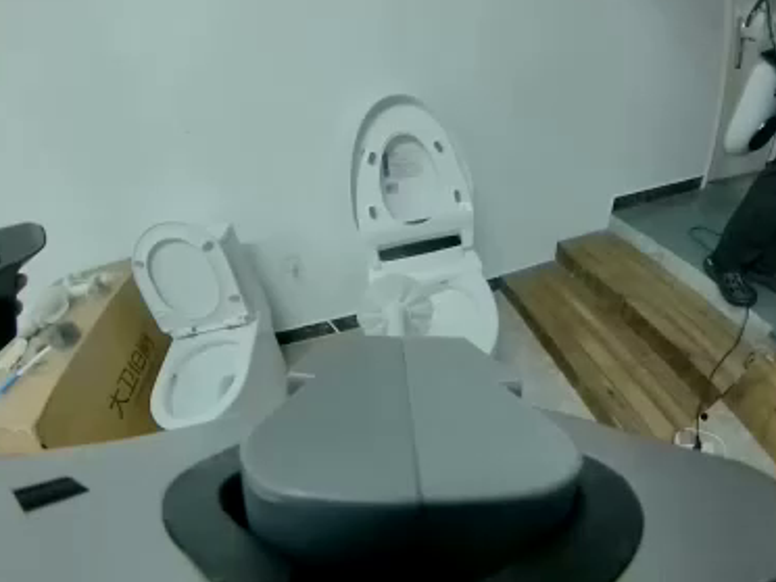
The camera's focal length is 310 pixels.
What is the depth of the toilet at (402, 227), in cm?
108.4
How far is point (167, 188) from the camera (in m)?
1.010
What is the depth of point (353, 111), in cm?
105.5
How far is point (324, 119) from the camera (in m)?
1.045
